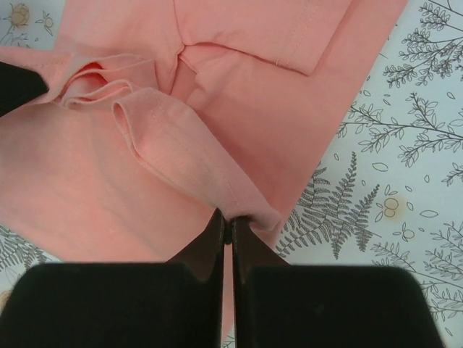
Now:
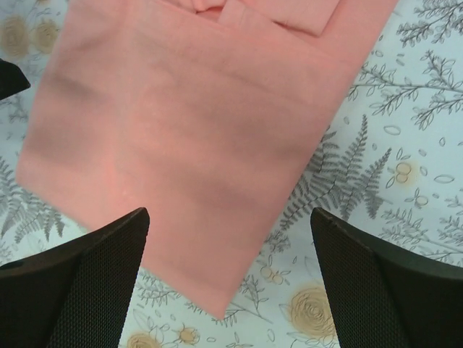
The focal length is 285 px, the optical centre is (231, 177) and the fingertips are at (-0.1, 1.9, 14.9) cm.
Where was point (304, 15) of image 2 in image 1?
[295, 55]
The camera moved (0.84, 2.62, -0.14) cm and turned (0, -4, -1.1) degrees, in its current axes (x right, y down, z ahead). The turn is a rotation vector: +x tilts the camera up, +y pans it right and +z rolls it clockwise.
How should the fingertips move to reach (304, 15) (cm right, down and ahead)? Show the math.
Same point in image 1: (295, 55)
Lens distortion: small
Corrected for the turn = (295, 55) rotated by (0, 4, 1.1) degrees = (319, 54)
Shift in y = 54 − 15 = 39 px
Pixels from centre = 54 − 177 = -123 px
Depth = (focal length × move down − pixels from centre × move ahead) / shift = (285 × 2.62 − (-123) × (-0.14)) / 39 = (746.7 − 17.22) / 39 = 729.48 / 39 = 18.7 cm
Right of the camera = (x − centre x) × depth / focal length = (304 − 231) × 18.7 / 285 = 4.8 cm
Down from the camera = (y − centre y) × depth / focal length = (15 − 177) × 18.7 / 285 = -10.6 cm
From the fingertips = (right, down, depth) − fingertips = (4.8, -10.6, 18.7) − (-0.1, 1.9, 14.9) = (4.9, -12.5, 3.8) cm
Between the fingers? no
